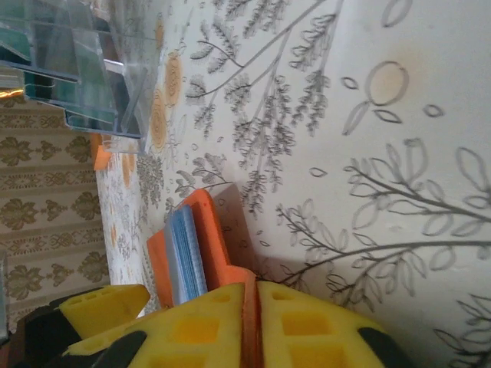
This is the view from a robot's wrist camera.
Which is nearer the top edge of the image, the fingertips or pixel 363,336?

The fingertips are closer to the top edge than pixel 363,336.

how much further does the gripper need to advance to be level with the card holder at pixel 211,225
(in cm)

It's 2.7 centimeters.

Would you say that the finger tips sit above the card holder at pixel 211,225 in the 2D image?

Nope.

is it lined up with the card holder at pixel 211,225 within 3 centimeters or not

yep

